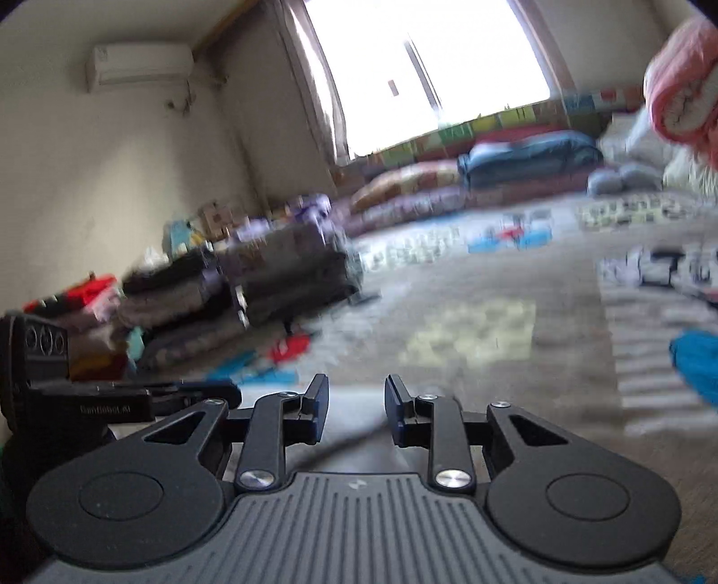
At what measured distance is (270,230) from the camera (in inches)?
24.39

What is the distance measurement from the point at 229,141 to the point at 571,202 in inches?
95.66

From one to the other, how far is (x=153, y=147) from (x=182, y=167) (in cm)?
28.3

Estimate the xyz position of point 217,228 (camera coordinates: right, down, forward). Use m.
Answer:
(-0.966, -0.528, 2.173)

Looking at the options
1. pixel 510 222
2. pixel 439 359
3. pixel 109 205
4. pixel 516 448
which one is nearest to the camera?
pixel 516 448

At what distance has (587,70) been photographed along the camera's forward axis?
1.03m

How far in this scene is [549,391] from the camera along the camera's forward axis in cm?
19.4

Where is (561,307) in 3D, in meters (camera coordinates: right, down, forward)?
(0.197, 0.003, 0.275)

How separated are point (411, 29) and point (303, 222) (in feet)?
5.66

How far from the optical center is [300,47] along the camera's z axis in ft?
5.48

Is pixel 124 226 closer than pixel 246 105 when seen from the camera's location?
Yes

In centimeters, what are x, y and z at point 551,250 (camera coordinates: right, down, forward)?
(26.9, -7.2, 39.8)

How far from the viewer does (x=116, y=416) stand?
0.17 meters

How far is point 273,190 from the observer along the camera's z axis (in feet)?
7.32

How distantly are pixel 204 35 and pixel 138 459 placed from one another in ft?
9.49

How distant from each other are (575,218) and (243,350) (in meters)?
0.64

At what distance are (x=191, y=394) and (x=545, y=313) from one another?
30.6 centimetres

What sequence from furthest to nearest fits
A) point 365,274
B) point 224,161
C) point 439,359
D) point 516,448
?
point 224,161
point 365,274
point 439,359
point 516,448

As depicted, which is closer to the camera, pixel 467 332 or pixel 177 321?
pixel 467 332

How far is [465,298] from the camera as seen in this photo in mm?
396

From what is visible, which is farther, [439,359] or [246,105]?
[246,105]

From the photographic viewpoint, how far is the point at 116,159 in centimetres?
162.7

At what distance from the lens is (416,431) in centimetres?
9.2
